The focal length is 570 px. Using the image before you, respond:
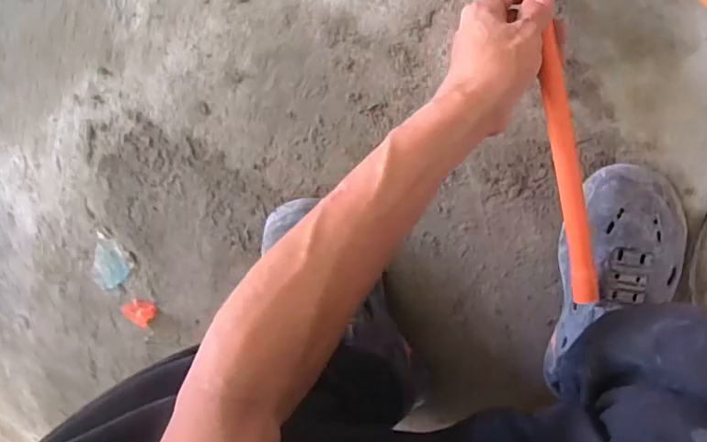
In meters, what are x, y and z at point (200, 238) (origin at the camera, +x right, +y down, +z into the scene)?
(-0.179, 0.018, 0.642)

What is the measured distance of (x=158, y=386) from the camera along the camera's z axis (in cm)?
38.4

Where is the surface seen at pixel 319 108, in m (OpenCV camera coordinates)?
(-0.036, -0.110, 0.546)

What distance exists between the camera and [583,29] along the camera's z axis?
1.471ft

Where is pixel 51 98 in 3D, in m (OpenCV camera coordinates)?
(-0.396, -0.161, 0.642)

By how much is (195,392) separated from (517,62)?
0.942ft

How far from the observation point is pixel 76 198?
27.10 inches

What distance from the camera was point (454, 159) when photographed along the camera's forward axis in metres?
0.354

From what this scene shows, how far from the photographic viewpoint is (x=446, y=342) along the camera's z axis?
0.617 metres

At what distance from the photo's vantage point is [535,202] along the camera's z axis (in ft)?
1.697

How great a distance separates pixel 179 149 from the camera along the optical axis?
1.995 feet

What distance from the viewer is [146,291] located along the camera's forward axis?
706 mm

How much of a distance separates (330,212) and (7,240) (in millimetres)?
691

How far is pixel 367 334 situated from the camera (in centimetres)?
55.6
